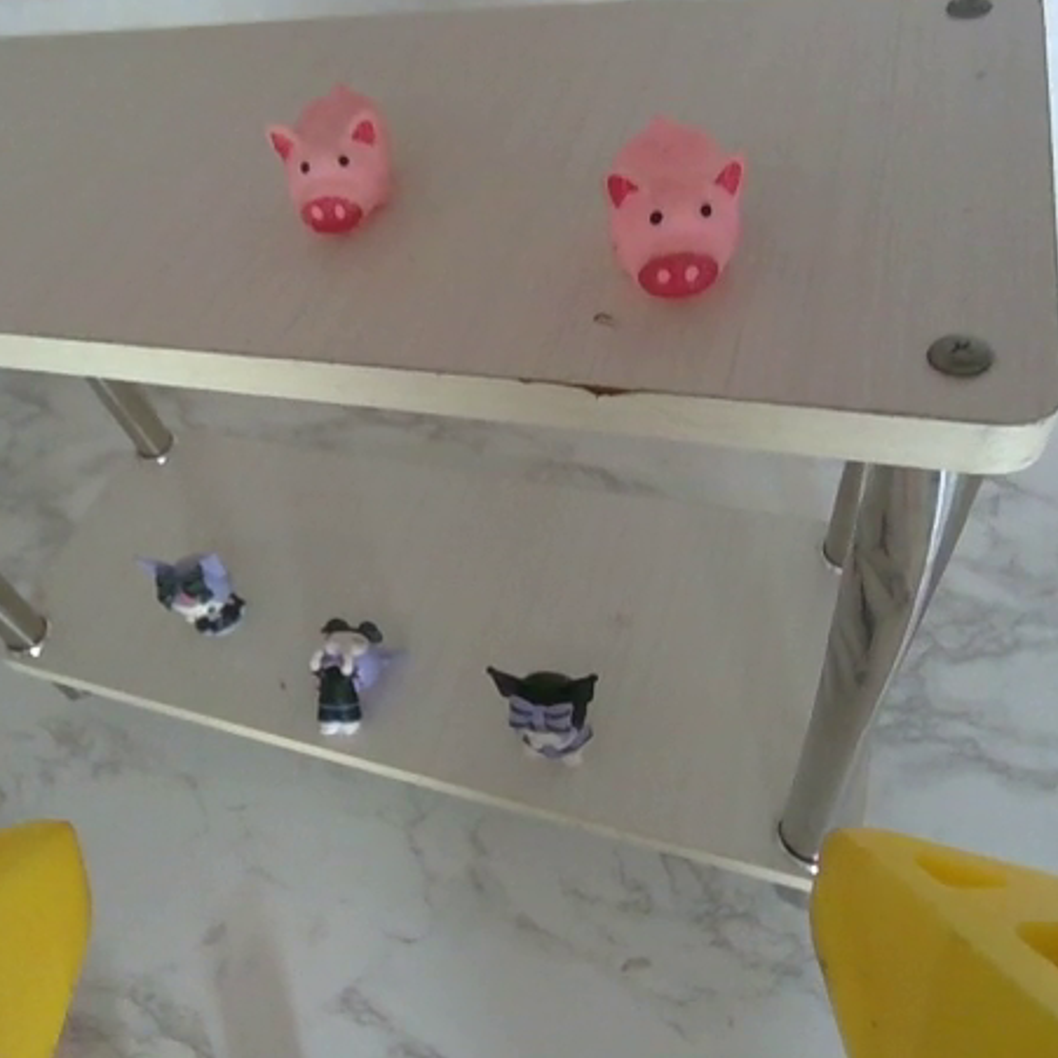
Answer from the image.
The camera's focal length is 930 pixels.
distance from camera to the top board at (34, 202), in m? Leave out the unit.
0.327
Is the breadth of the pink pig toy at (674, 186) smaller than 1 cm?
no
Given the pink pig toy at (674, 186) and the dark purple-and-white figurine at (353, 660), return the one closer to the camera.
pink pig toy
